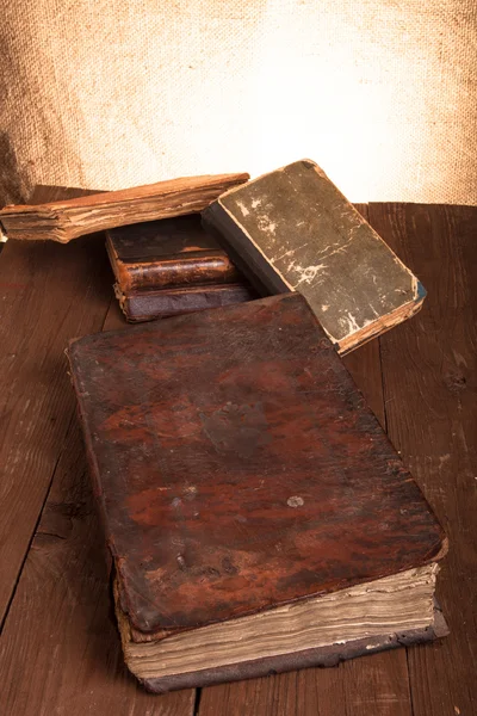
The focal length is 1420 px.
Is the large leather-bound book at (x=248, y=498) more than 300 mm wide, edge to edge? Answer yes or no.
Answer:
No
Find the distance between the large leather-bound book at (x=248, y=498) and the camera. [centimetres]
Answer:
104.4
